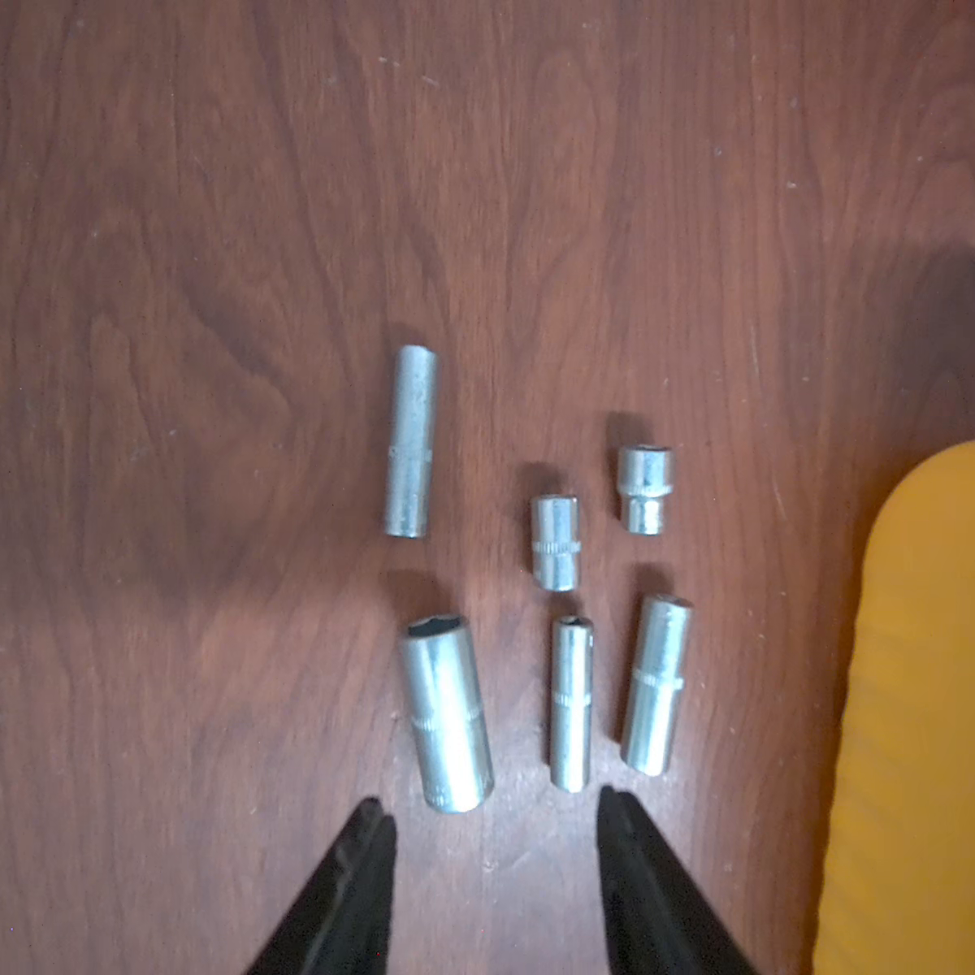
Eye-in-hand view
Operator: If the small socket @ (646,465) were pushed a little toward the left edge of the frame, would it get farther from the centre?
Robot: no
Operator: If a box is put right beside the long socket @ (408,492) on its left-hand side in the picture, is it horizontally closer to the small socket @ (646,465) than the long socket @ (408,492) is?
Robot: no
